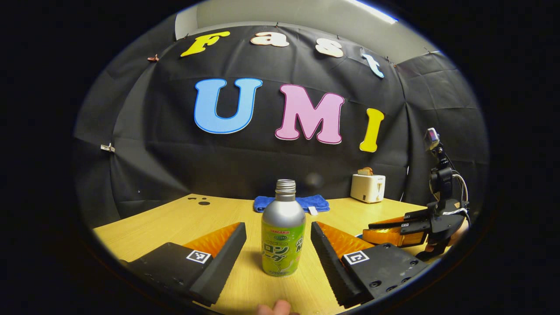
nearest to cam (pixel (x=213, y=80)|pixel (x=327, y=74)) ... Pixel (x=213, y=80)
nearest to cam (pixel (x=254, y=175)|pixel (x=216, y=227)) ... Pixel (x=216, y=227)
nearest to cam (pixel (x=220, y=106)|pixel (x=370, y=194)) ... Pixel (x=220, y=106)
